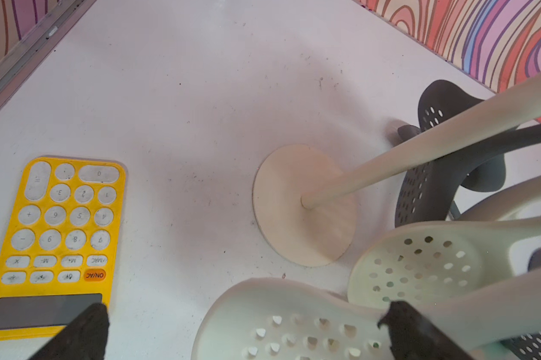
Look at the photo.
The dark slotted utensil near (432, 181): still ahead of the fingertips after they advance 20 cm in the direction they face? Nope
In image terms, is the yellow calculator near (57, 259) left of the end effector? Yep
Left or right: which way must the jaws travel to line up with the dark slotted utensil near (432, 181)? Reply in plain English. Right, as far as I can tell.
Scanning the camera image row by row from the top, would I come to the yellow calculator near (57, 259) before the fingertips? Yep.
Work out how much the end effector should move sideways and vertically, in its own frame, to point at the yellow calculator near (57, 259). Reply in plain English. Move the gripper 15.8 cm to the left and 9.2 cm down.
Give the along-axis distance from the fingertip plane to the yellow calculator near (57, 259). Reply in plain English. The yellow calculator near (57, 259) is 11.7 cm ahead.
